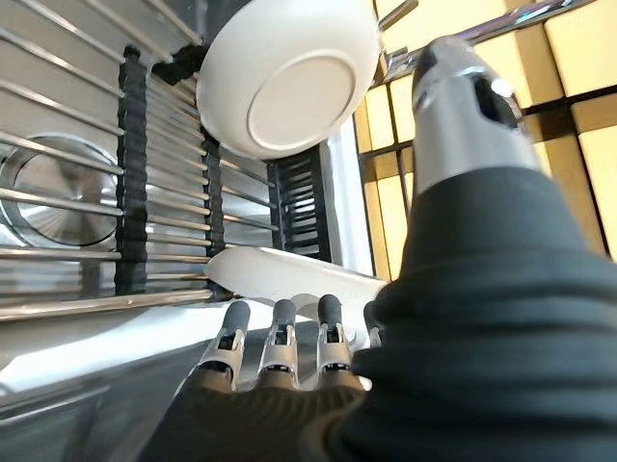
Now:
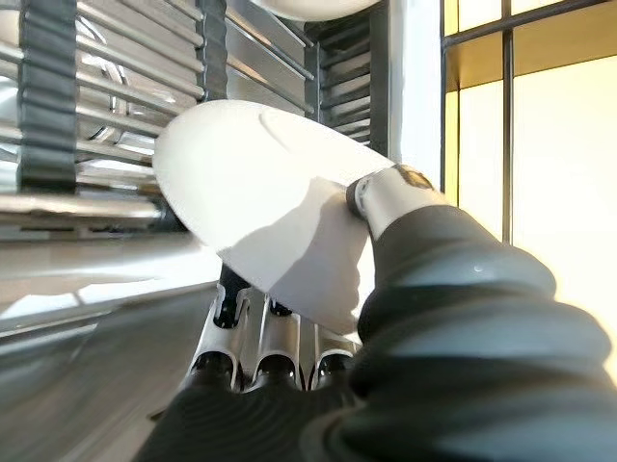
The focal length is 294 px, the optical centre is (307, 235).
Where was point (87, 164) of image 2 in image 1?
[147, 268]
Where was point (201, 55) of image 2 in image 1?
[207, 189]
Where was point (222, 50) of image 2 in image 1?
[218, 185]
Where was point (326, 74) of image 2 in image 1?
[283, 183]
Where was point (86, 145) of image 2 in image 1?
[150, 258]
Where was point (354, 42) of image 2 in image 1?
[300, 164]
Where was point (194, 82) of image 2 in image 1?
[202, 206]
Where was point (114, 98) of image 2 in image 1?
[160, 226]
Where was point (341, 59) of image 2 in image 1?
[293, 174]
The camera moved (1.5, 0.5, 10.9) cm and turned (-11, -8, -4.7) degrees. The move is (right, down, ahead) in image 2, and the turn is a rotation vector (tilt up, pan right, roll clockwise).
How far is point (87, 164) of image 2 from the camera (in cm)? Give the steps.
Match in image 1: (147, 268)
Lens distortion: small
Corrected for the turn = (147, 268) rotated by (11, 8, 4.7) degrees = (197, 200)
Disparity in x = 197 − 87 = 110 px
Pixels from centre = 197 − 307 = -110 px
Depth = (focal length × move right − pixels from centre × move ahead) ÷ disparity = (294 × 1.5 − (-110) × 10.9) ÷ 110 = (441 − (-1199)) ÷ 110 = 1640 ÷ 110 = 14.9 cm
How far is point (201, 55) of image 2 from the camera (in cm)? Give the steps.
Match in image 1: (207, 189)
Lens distortion: small
Corrected for the turn = (207, 189) rotated by (11, 8, 4.7) degrees = (254, 125)
Disparity in y = 125 − 55 = 70 px
Pixels from centre = 125 − 235 = -110 px
Depth = (focal length × move down − pixels from centre × move ahead) ÷ disparity = (294 × 0.5 − (-110) × 10.9) ÷ 70 = (147 − (-1199)) ÷ 70 = 1346 ÷ 70 = 19.2 cm
